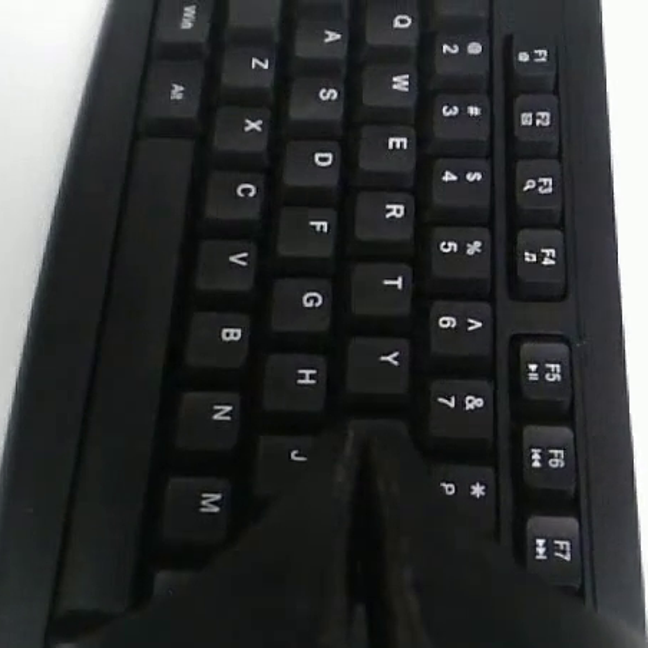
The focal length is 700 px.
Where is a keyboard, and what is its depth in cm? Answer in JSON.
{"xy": [333, 215], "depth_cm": 17.6}
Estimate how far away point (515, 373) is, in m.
0.162
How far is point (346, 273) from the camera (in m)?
0.172
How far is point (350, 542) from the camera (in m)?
0.091
